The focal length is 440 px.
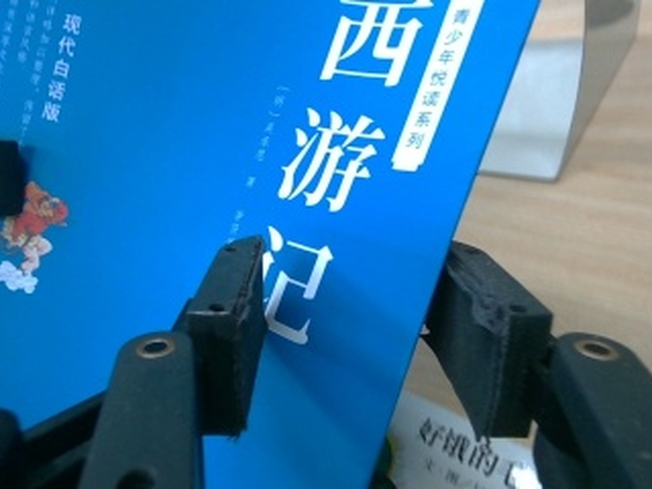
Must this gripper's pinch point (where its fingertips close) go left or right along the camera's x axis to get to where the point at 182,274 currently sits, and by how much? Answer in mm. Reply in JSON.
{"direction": "left", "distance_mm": 39}

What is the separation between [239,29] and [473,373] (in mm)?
92

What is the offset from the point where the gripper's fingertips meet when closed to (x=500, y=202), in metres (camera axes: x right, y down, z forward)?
(0.084, -0.028, 0.115)

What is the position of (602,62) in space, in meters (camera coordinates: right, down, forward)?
(0.139, -0.092, 0.226)

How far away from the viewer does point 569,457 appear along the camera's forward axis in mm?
65

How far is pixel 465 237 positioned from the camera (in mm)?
222

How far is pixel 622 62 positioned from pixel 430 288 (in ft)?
0.86

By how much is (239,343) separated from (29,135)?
122mm

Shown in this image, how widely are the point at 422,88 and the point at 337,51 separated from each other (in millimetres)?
21

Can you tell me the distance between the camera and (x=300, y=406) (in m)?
0.10

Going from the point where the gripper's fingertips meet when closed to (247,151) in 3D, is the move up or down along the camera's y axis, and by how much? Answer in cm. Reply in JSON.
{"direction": "up", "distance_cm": 2.9}

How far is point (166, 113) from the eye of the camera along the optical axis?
115 millimetres

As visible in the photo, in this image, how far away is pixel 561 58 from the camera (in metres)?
0.29

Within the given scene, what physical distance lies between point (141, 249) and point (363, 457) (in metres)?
0.07

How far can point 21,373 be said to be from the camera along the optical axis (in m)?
0.13

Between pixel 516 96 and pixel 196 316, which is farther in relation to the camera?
pixel 516 96

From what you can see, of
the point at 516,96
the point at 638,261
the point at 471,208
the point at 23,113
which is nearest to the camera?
the point at 23,113

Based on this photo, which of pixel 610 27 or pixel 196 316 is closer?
pixel 196 316

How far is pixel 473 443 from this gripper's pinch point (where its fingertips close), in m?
0.08

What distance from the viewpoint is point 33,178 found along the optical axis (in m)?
0.14

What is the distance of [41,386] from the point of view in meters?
0.13

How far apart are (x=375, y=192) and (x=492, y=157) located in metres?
0.18

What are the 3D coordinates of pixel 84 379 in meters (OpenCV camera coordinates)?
(-0.069, 0.039, 0.124)

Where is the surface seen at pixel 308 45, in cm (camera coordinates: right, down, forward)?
(-0.4, -4.4, 9.8)

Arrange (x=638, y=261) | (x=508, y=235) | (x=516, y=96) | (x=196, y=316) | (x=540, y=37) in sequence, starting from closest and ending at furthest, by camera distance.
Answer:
(x=196, y=316)
(x=638, y=261)
(x=508, y=235)
(x=516, y=96)
(x=540, y=37)

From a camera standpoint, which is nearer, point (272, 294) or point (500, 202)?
point (272, 294)

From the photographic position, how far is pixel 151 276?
4.30 inches
